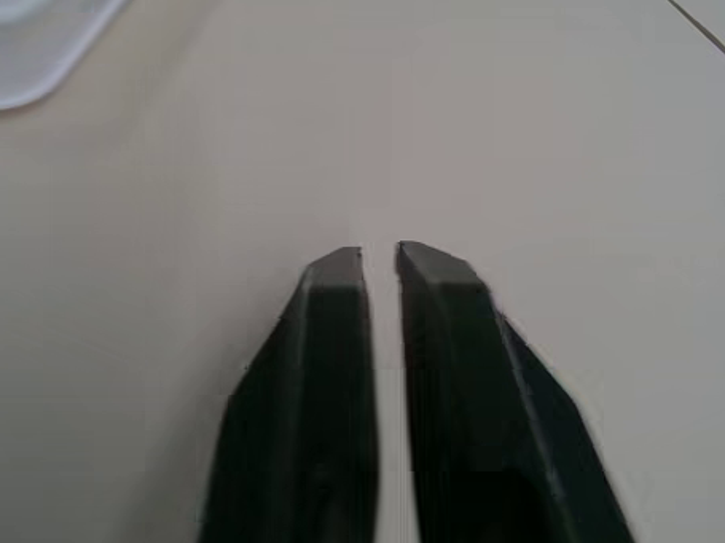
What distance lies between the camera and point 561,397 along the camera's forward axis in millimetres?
68

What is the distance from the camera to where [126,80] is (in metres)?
0.13

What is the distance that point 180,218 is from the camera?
0.374ft

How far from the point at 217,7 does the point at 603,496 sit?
0.432 ft

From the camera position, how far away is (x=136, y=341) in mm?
99

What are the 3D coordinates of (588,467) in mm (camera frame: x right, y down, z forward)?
(22, 19, 64)

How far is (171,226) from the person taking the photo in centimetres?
11.3

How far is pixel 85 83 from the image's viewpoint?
12.2cm

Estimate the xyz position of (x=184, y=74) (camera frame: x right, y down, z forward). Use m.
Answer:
(-0.038, -0.043, 0.132)

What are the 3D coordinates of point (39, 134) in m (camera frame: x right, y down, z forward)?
(-0.060, -0.026, 0.113)

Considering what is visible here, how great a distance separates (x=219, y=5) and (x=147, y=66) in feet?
0.09

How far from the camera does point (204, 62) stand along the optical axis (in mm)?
135

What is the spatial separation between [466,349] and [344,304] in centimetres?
1.5

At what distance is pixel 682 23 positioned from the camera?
0.23m

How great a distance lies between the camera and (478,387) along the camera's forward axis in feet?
0.21
